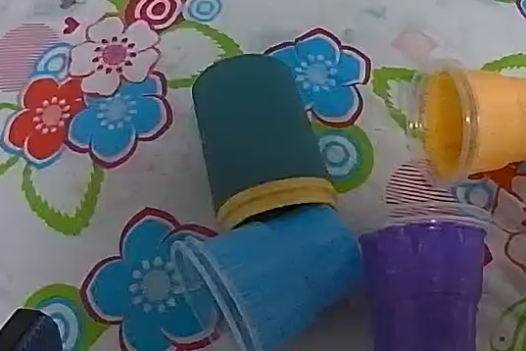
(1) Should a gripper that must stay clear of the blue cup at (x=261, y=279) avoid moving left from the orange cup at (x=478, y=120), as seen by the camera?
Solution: Yes.
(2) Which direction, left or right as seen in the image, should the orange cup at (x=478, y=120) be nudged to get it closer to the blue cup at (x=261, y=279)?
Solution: Left.
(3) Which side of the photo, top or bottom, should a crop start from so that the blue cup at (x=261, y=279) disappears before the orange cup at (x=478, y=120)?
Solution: Bottom.
